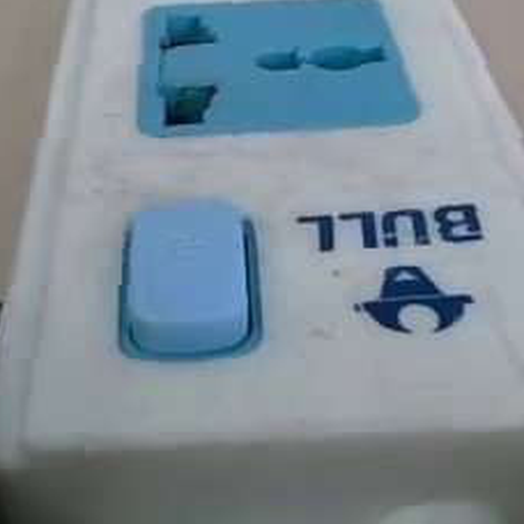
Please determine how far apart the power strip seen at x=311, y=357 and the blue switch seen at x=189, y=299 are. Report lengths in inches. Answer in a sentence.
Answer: Between the power strip seen at x=311, y=357 and the blue switch seen at x=189, y=299, the distance is 0.5 inches.
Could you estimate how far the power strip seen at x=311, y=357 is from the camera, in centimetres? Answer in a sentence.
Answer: From the viewpoint of this photo, the power strip seen at x=311, y=357 is 7.7 centimetres away.
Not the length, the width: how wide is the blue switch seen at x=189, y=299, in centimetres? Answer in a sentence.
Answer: Measured across, the blue switch seen at x=189, y=299 comes to 1.1 centimetres.
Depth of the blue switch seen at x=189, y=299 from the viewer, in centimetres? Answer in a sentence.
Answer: The blue switch seen at x=189, y=299 appears at a camera distance of 7.8 centimetres.
